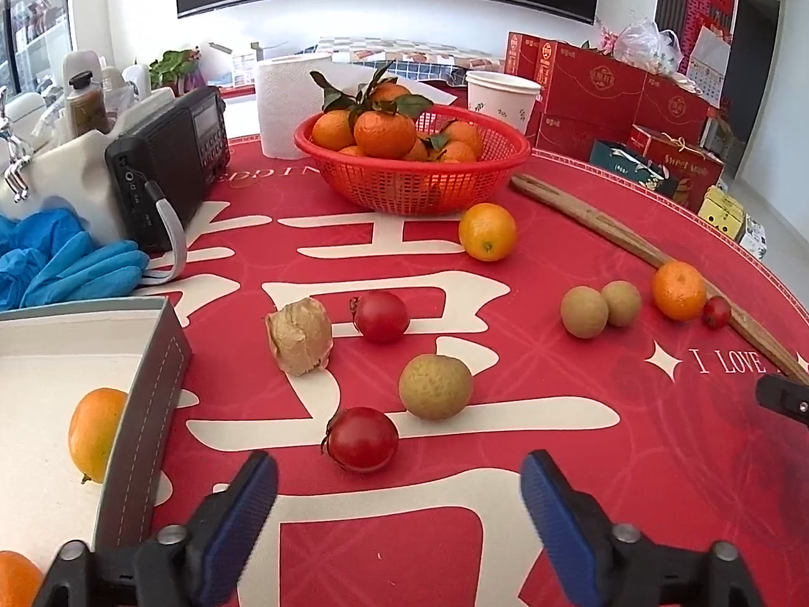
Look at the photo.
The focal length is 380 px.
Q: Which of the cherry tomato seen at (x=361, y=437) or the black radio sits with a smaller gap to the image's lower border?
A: The cherry tomato.
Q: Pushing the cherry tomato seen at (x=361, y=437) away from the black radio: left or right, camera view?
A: Right.
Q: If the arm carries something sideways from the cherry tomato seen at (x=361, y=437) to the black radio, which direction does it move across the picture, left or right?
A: Left.
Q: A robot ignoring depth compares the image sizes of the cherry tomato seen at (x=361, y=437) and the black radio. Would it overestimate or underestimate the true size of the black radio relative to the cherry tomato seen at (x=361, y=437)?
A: Underestimate.
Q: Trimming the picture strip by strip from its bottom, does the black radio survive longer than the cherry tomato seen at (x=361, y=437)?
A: Yes.
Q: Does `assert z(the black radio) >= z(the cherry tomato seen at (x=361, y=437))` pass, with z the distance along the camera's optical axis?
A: Yes.
